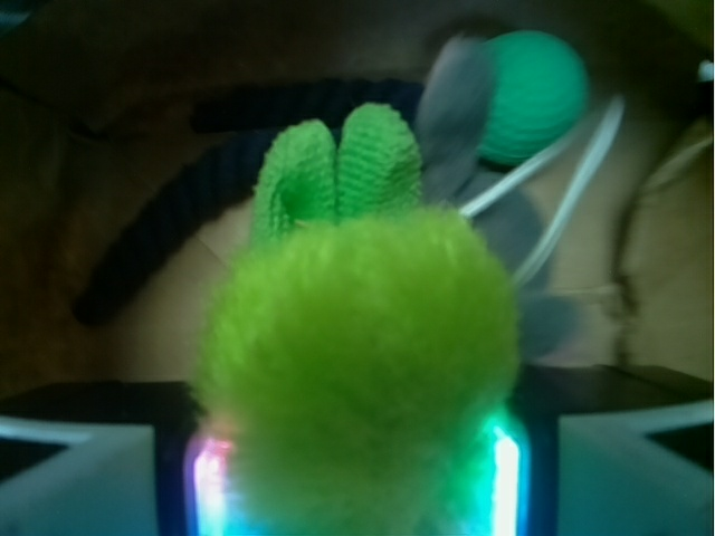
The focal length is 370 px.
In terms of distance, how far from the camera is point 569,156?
0.150 m

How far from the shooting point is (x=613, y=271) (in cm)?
15.0

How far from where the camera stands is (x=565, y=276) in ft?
0.493

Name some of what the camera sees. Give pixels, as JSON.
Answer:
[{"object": "teal ball", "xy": [537, 96]}, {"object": "green animal", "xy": [359, 359]}]

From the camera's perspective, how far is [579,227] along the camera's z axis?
15.0cm

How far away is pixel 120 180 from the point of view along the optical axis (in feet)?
0.551

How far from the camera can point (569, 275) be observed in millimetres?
150
